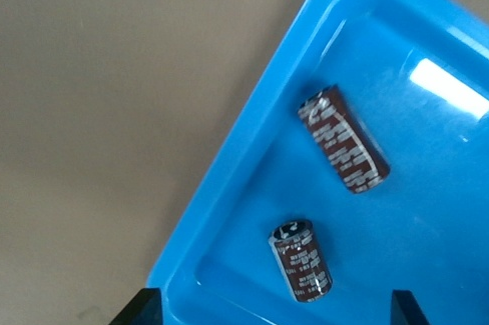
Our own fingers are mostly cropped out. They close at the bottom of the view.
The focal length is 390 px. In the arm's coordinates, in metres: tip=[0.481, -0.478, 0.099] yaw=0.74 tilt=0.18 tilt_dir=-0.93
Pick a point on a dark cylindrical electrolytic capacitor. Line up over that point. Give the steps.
Dark cylindrical electrolytic capacitor: pixel (294, 242)
Spot straight below the gripper: (286, 227)
Offset right in the image: about 0.004 m
Offset up in the image: about -0.005 m
Image right, in the arm's axes = (cos(yaw), sin(yaw)) = (cos(0.74), sin(0.74)) = (0.738, 0.674)
Image up, in the arm's axes = (-sin(yaw), cos(yaw)) = (-0.674, 0.738)
Move = offset right * image right + offset up * image up = 0.004 * (0.738, 0.674) + (-0.005) * (-0.674, 0.738) = (0.006, -0.001) m
New position = tip + move = (0.481, -0.478) + (0.006, -0.001) = (0.487, -0.479) m
Distance to move = sqrt(0.006^2 + (-0.001)^2) = 0.006 m
Already lined up (within 0.02 m)? 0.006 < 0.02, so yes
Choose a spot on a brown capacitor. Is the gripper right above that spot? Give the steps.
Brown capacitor: pixel (339, 134)
Spot straight below the gripper: (286, 227)
Offset right in the image: about 0.031 m
Offset up in the image: about 0.062 m
Image right, in the arm's axes = (cos(yaw), sin(yaw)) = (cos(0.74), sin(0.74)) = (0.738, 0.674)
Image up, in the arm's axes = (-sin(yaw), cos(yaw)) = (-0.674, 0.738)
Move = offset right * image right + offset up * image up = 0.031 * (0.738, 0.674) + 0.062 * (-0.674, 0.738) = (-0.019, 0.067) m
New position = tip + move = (0.481, -0.478) + (-0.019, 0.067) = (0.462, -0.411) m
Distance to move = sqrt((-0.019)^2 + 0.067^2) = 0.070 m
Lined up (within 0.02 m)? 0.070 >= 0.02, so no
